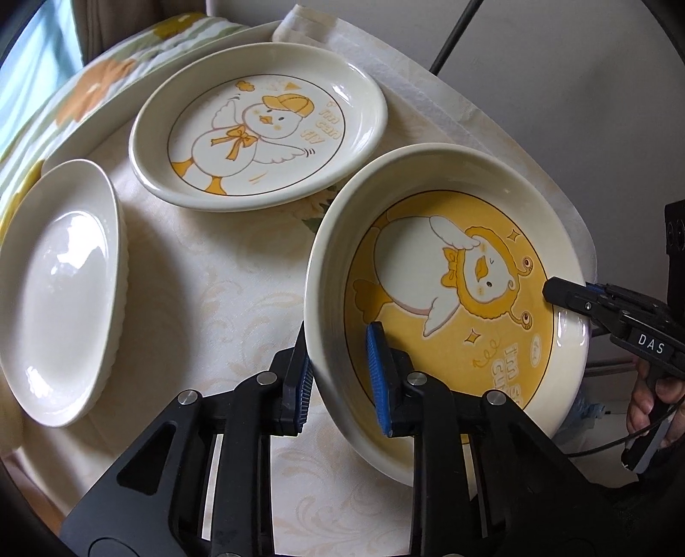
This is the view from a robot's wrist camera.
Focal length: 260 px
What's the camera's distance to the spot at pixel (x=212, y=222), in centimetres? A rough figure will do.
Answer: 13
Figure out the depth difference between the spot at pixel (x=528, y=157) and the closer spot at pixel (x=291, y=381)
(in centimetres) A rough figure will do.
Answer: 5
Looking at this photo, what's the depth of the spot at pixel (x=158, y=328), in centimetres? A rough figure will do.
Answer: 11
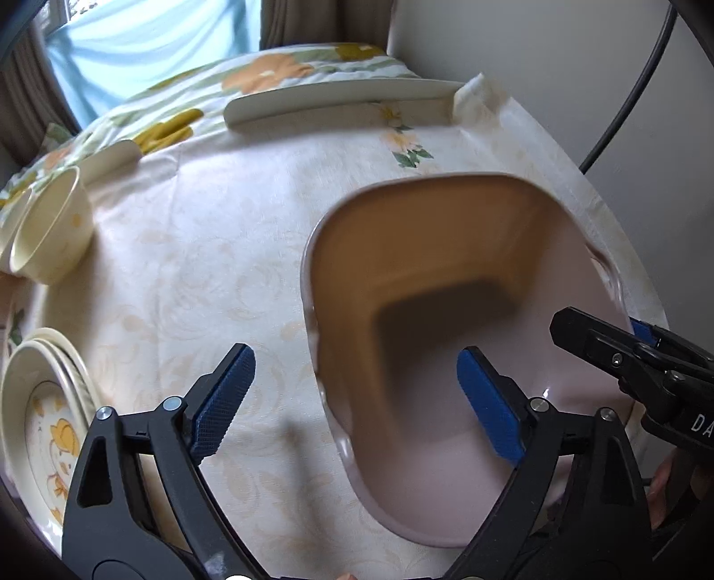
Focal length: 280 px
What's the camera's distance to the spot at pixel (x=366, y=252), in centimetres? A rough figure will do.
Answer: 13
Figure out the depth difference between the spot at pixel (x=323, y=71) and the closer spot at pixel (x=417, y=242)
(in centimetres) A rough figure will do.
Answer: 55
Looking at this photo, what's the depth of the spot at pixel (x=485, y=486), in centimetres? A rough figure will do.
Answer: 10
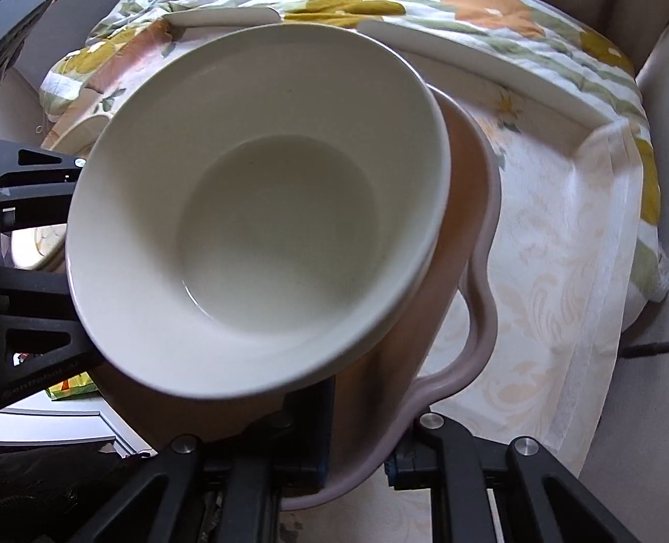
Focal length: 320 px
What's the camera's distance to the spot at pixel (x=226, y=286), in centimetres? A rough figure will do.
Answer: 11
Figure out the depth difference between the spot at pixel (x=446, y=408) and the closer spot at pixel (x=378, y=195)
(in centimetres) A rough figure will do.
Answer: 6
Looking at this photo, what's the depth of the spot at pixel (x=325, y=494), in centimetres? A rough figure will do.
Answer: 7
